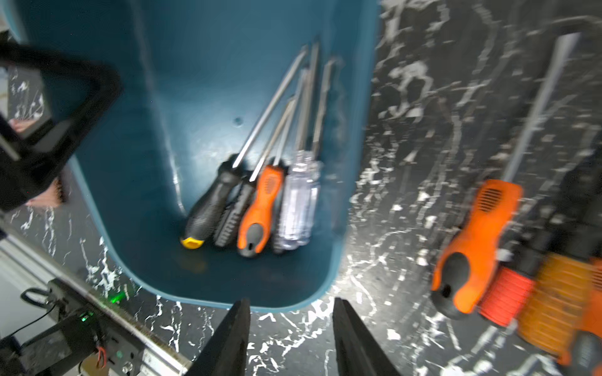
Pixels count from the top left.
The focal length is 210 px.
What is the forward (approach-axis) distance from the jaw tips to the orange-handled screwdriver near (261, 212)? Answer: 3.9 in.
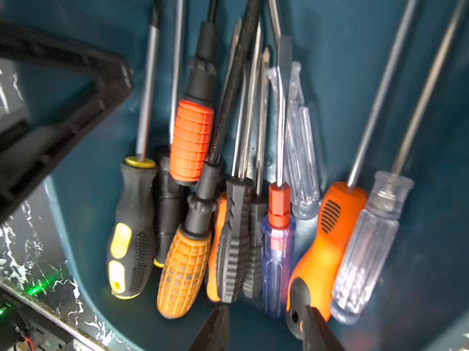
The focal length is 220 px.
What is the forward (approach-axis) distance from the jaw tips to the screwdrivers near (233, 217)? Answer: 1.7 in.
